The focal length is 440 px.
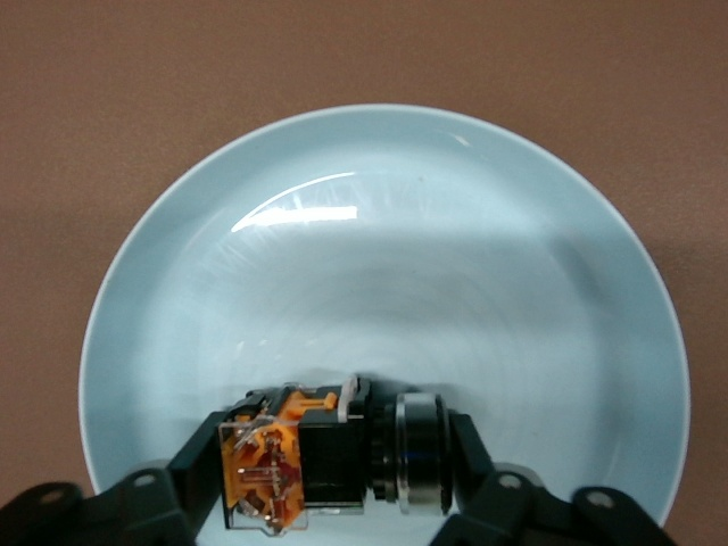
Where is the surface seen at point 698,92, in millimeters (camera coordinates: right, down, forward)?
(107, -60, 141)

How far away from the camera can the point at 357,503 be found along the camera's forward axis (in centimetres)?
12.4

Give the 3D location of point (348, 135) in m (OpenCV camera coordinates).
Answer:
(-0.006, -0.043, 0.132)

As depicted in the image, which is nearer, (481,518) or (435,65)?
(481,518)

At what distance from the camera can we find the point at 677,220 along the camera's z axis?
0.145 metres

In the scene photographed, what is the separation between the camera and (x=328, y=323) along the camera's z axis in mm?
147

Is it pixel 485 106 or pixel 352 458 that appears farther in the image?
pixel 485 106

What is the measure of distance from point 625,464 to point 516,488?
5.8 centimetres

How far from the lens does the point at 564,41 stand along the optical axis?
141 mm

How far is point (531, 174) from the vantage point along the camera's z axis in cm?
13.0

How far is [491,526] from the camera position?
8.7 centimetres

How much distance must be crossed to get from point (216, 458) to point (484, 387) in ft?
0.289

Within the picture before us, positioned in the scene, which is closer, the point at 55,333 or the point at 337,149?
the point at 337,149

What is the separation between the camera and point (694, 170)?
0.143 m

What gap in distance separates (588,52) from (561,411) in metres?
0.117

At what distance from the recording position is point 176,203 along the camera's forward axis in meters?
0.131

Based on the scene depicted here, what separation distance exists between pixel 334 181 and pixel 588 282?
8.6 centimetres

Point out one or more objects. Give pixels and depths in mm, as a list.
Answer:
- orange switch (331, 456): 123 mm
- blue plate (478, 274): 143 mm
